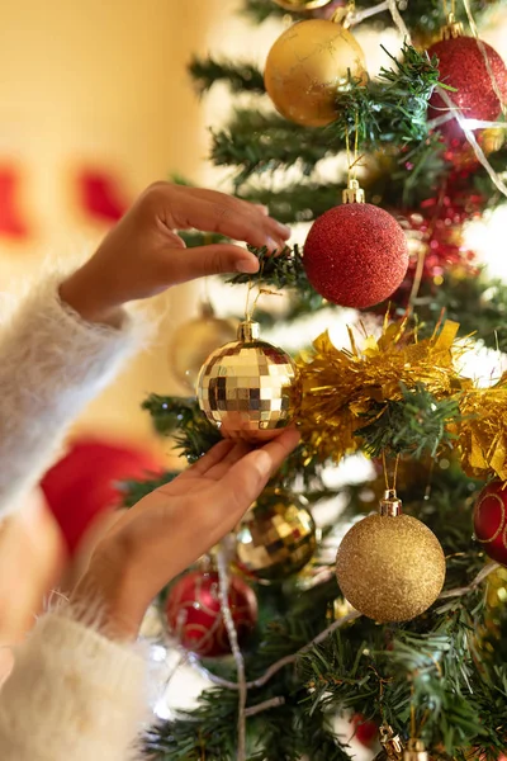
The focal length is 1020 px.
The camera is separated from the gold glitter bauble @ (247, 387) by 595mm.
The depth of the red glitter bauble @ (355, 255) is 592mm.
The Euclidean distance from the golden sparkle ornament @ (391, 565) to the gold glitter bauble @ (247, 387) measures 129mm.
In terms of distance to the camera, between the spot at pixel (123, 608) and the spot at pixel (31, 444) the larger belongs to the spot at pixel (31, 444).
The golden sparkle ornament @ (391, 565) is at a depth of 563mm.
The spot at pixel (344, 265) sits 596mm from the camera.
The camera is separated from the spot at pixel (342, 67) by 621mm.
